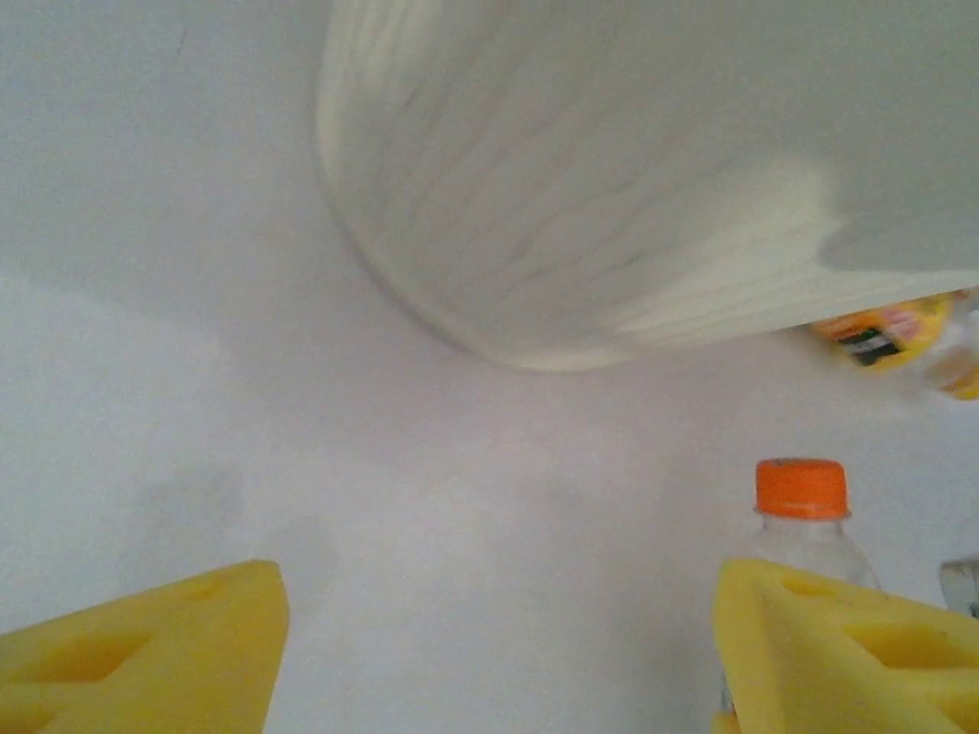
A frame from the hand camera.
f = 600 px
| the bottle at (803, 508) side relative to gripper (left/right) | right |
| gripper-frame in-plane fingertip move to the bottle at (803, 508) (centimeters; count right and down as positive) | 10.7, 6.3 |
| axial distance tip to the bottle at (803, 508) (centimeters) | 9.8 |
